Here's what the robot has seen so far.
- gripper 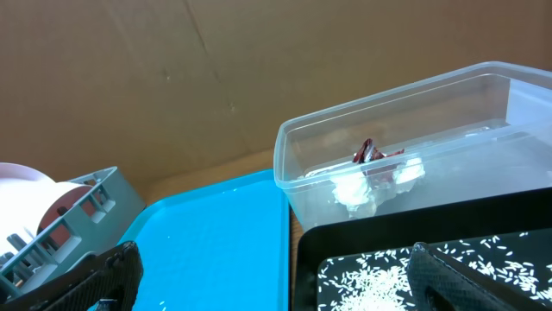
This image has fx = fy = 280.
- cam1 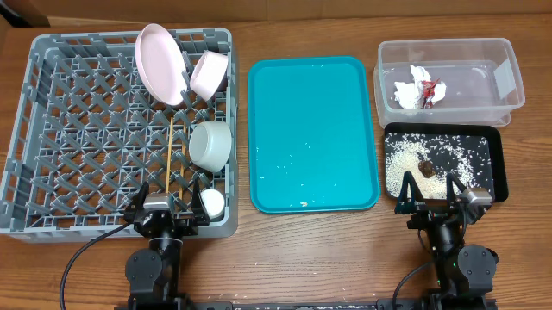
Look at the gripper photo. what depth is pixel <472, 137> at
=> 25.1 centimetres
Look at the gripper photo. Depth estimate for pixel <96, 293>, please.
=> 7.2 centimetres
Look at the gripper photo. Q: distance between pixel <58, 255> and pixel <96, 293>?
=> 44.4 centimetres
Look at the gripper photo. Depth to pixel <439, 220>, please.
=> 27.8 centimetres
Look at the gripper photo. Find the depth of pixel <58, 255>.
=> 40.7 centimetres
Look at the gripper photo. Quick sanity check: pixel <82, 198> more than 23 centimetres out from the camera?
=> yes
